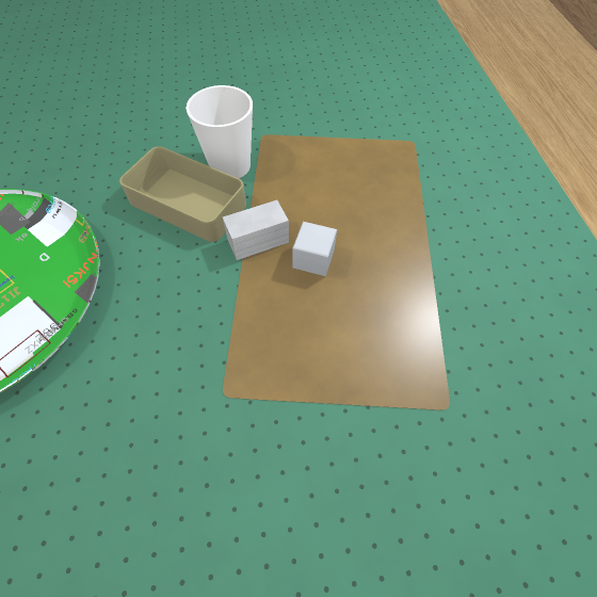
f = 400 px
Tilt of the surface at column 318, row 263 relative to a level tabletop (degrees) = 90
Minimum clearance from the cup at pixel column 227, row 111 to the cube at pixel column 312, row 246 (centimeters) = 12
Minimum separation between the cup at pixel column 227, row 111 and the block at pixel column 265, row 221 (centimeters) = 8
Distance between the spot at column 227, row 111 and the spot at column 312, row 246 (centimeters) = 21
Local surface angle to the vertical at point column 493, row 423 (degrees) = 90
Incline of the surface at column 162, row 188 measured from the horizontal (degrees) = 0
